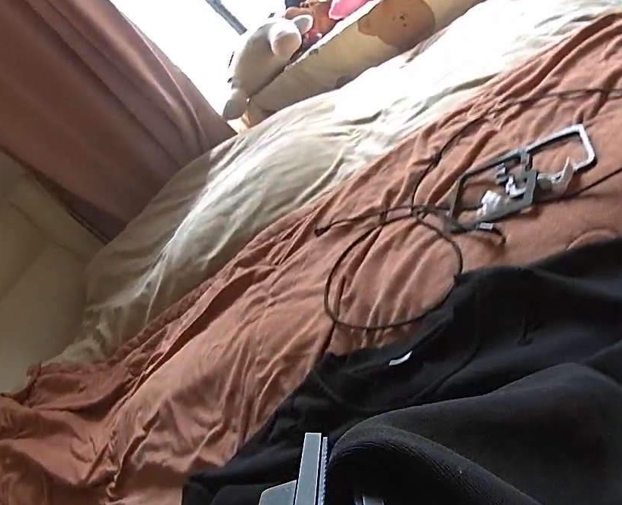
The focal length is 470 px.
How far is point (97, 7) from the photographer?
132.8 cm

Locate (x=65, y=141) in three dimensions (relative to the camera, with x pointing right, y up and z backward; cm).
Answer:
(-84.6, 41.3, -149.9)

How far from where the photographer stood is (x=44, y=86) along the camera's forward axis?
1.441m

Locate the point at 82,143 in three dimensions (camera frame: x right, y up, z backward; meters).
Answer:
(-0.773, 0.397, -1.497)

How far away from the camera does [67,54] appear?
140.8 centimetres

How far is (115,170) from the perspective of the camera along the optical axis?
1519mm

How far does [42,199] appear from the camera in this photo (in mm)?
1586

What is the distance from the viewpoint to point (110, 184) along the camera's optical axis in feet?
5.041

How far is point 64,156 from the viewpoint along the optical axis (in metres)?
1.516

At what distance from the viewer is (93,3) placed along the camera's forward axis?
52.15 inches

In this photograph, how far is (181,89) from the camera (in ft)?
4.623
